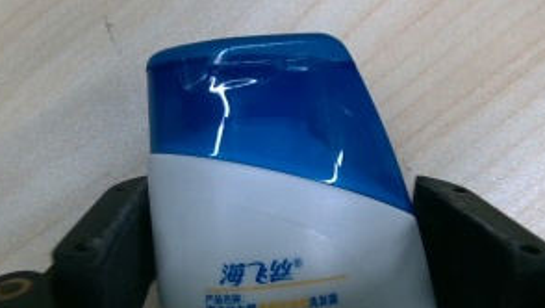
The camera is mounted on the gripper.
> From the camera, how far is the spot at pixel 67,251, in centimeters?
6.1 centimeters
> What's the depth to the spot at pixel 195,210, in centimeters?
7.2 centimeters
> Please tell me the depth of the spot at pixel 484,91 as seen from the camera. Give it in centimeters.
11.2 centimeters
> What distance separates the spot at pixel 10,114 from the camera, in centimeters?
10.4 centimeters
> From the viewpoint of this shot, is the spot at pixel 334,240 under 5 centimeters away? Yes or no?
no
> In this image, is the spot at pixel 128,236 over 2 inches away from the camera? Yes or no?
yes
